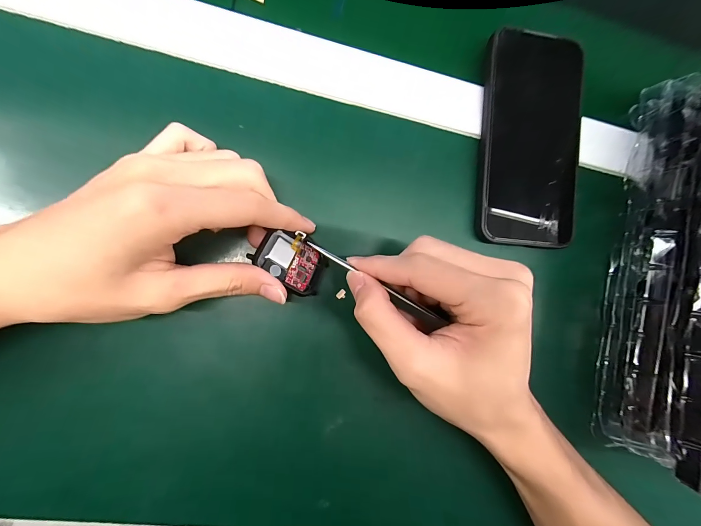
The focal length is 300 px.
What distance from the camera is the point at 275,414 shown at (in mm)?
219

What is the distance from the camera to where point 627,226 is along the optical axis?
0.24 metres

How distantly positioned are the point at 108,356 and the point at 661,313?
36.6 centimetres

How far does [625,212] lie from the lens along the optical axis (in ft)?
0.81

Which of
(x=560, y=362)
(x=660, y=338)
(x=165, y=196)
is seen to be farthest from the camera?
(x=560, y=362)

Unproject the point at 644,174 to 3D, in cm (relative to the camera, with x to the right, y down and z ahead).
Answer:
(23.4, -7.0, 23.8)

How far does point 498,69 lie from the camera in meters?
0.22

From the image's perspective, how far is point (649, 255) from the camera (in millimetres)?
220

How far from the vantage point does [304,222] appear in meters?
0.19

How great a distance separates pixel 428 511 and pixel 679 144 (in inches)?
13.25

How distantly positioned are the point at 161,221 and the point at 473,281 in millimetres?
147

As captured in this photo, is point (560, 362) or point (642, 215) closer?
point (642, 215)

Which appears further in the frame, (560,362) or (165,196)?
(560,362)

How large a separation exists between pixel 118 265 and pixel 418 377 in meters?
0.15

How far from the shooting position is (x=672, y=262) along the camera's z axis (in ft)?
0.67

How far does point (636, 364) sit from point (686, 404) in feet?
0.12

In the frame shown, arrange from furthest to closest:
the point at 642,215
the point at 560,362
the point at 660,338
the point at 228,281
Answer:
1. the point at 560,362
2. the point at 642,215
3. the point at 660,338
4. the point at 228,281

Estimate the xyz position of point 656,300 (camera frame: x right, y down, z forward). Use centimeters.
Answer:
(21.3, 2.6, 20.8)

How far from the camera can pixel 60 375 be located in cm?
18.3

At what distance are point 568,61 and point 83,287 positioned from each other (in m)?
0.35

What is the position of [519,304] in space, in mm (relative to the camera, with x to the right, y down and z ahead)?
(79, 19, 140)

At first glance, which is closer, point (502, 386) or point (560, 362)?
point (502, 386)

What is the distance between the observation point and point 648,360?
0.684 ft
